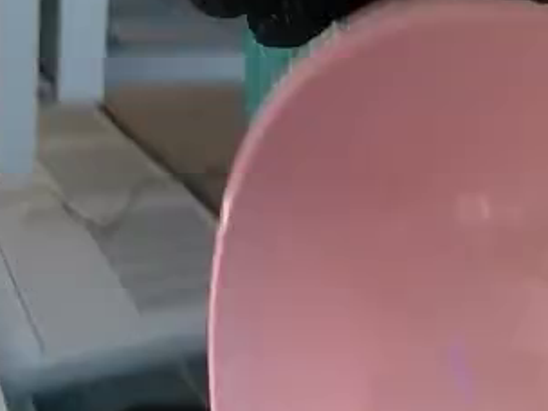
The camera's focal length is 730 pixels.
Is pixel column 384, row 219 less than 31 centimeters out from the lens? -> yes
From this vantage point, how far off is pixel column 465, row 301 (cm)? -> Roughly 17.5 centimeters.
Estimate how far from the lens pixel column 458, row 238 is. In cm, please. -> Maybe 16.4 centimeters.
